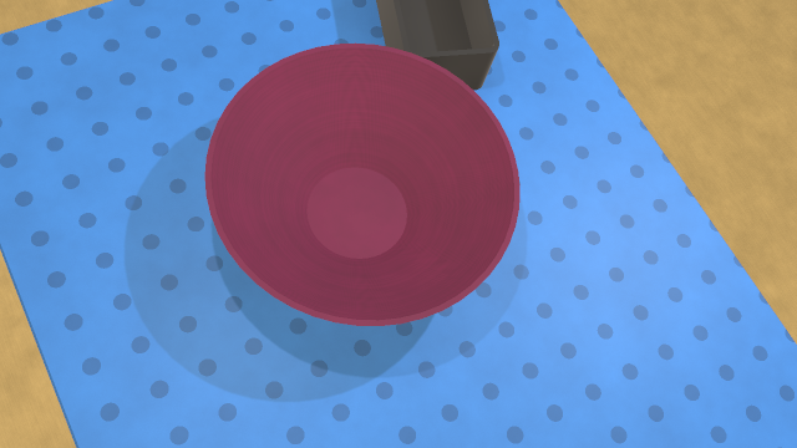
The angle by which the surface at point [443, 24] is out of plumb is 90 deg.
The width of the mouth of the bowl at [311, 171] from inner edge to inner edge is 245 millimeters.
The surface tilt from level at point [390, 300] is 44 deg.
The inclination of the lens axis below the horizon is 65 deg.
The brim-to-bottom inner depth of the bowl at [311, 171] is 73 millimeters.
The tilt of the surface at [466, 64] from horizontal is 90 deg.
